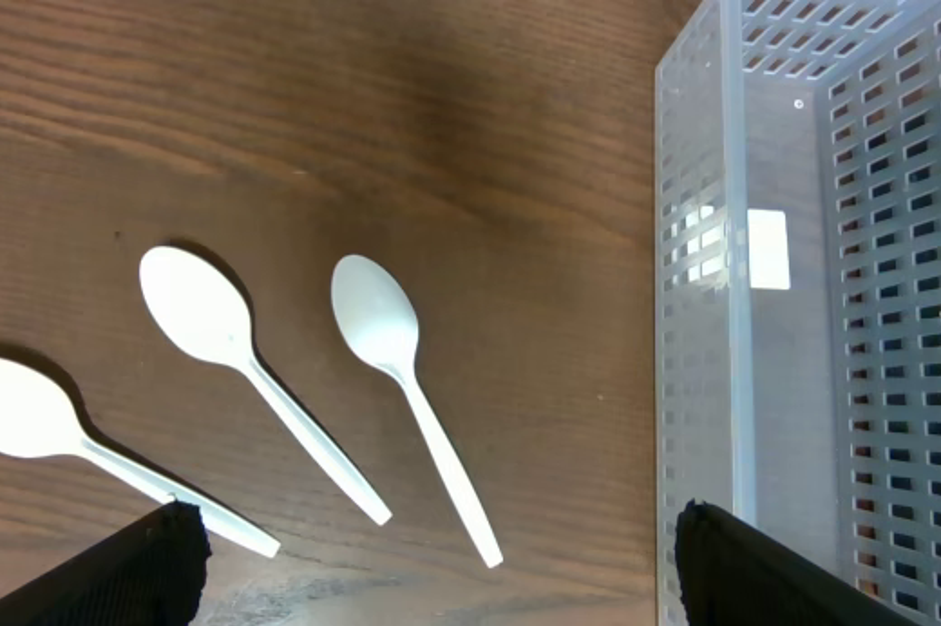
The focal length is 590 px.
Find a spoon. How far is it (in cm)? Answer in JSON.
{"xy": [371, 304], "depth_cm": 29.4}
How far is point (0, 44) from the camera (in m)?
0.294
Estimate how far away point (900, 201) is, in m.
0.292
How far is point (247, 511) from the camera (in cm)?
27.9
